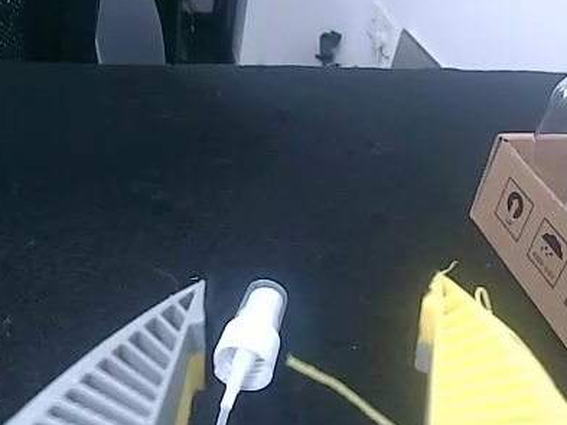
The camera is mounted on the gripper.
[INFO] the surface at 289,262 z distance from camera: 31.6 centimeters
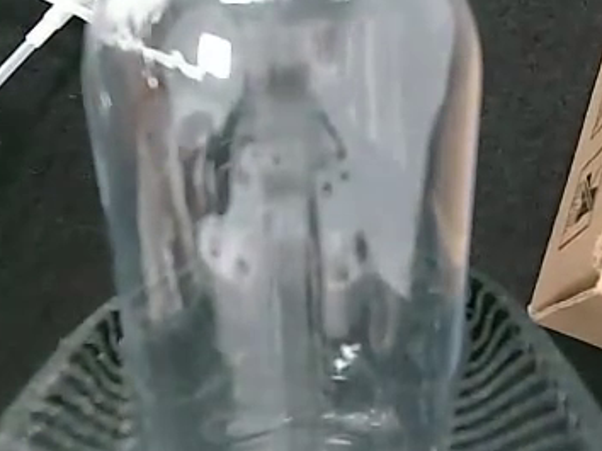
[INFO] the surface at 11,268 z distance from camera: 20.3 centimeters
